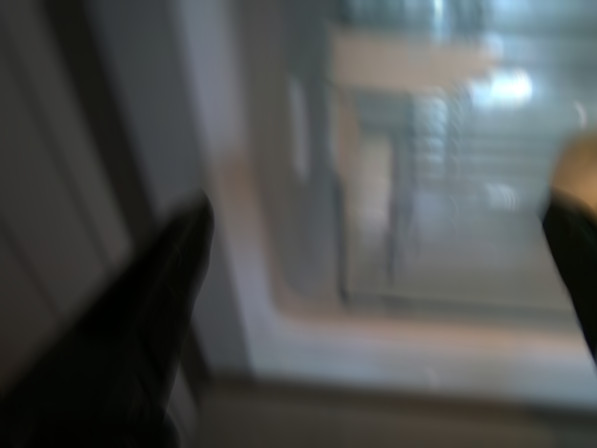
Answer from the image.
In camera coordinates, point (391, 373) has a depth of 254 mm.
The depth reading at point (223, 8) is 175 mm.
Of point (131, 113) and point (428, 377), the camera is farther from point (428, 377).
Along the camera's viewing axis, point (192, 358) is 276 mm out.
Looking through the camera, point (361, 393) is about 254 mm away.
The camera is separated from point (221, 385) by 268 mm.
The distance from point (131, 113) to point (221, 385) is 162 mm.
